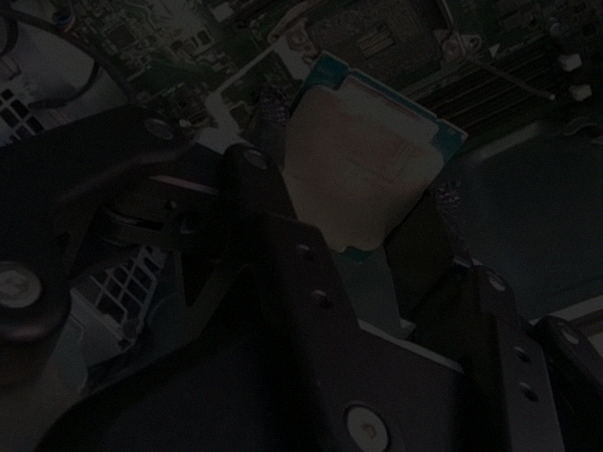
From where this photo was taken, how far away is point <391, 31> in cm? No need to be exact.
29

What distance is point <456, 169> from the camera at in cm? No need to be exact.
33

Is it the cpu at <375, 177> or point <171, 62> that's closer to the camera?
cpu at <375, 177>

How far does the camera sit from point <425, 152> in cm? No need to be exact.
14

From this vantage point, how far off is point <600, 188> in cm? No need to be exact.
26

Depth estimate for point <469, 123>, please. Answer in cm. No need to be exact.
32

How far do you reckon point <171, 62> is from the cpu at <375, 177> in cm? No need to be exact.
20

